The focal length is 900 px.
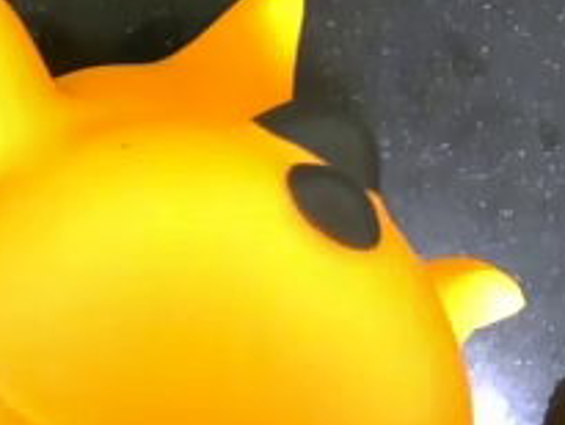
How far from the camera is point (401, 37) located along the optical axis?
19.4cm

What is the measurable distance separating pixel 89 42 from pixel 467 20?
0.079 m

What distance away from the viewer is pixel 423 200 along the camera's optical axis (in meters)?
0.200

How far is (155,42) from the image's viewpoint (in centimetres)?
18.8

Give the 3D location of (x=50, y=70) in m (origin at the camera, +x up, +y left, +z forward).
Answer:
(0.031, 0.050, 0.186)

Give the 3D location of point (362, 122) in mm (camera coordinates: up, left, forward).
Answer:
(19, -16, 195)

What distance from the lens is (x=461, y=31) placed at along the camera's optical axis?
196 millimetres

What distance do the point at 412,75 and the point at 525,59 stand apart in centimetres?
2.3

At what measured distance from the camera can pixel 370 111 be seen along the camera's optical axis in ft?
0.641

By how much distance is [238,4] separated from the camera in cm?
18.1

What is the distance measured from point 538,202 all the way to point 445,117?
0.087ft

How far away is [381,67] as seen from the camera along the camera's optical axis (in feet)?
0.638

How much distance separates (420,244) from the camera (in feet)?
0.660

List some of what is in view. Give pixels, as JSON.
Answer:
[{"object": "orange toy", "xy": [128, 404]}]
